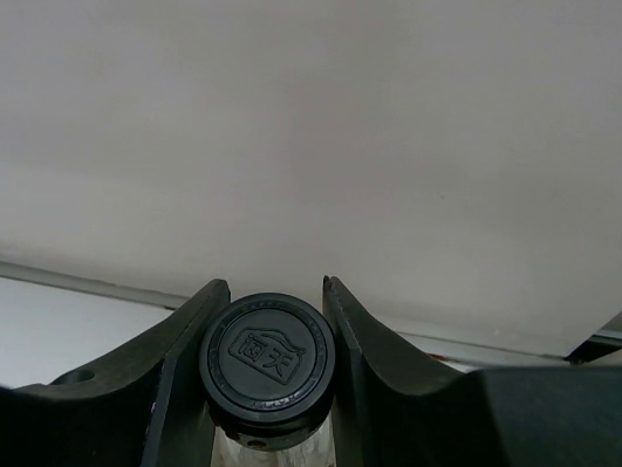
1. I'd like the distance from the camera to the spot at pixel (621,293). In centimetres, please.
~48.2 cm
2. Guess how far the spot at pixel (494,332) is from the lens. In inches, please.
~23.1 in
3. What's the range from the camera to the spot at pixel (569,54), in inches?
~11.4 in
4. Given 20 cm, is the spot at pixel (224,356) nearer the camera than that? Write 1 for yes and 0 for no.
1
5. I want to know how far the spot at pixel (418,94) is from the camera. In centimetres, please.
~32.9 cm
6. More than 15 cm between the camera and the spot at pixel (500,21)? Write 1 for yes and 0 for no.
1
